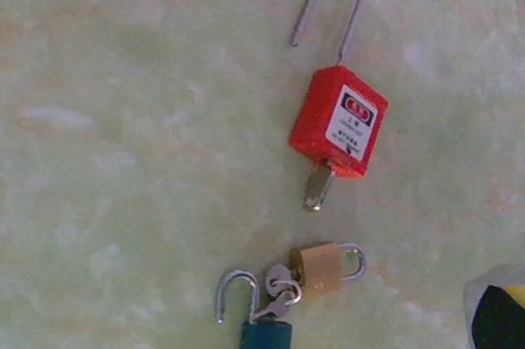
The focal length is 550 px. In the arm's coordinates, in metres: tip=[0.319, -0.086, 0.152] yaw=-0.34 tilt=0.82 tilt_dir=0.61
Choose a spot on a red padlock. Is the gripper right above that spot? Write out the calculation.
Red padlock: pixel (337, 127)
Spot straight below the gripper: (29, 217)
Error right in the image ≈ 0.140 m
Error up in the image ≈ 0.042 m
Image right, in the arm's axes = (cos(yaw), sin(yaw)) = (cos(-0.34), sin(-0.34)) = (0.943, -0.333)
Image up, in the arm's axes = (-sin(yaw), cos(yaw)) = (0.333, 0.943)
Move = error right × image right + error up × image up = 0.140 × (0.943, -0.333) + 0.042 × (0.333, 0.943) = (0.146, -0.007) m
New position = tip + move = (0.319, -0.086) + (0.146, -0.007) = (0.465, -0.093) m
Distance to move = √(0.146² + (-0.007)²) = 0.146 m
Lined up (within 0.02 m)? 0.146 ≥ 0.02, so no
